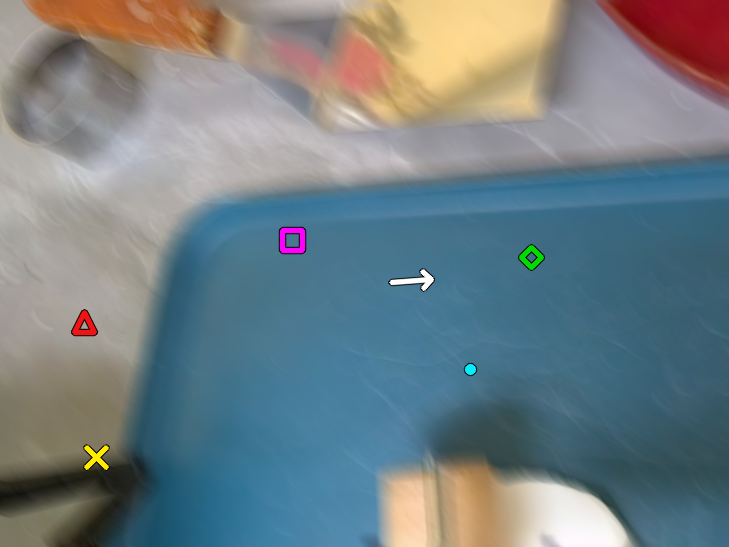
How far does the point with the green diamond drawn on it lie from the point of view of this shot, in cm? 22.0 centimeters
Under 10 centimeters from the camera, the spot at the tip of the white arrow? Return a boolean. False
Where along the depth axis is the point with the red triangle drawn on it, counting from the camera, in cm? 33.5 centimeters
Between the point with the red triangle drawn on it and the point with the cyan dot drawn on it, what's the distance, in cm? 22.5 centimeters
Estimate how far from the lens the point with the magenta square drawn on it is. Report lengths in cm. 28.0 centimeters
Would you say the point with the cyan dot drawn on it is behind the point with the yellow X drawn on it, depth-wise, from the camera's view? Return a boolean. False
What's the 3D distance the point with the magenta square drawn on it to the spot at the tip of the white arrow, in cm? 7.8 centimeters
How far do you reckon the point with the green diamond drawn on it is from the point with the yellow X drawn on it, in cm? 23.5 centimeters
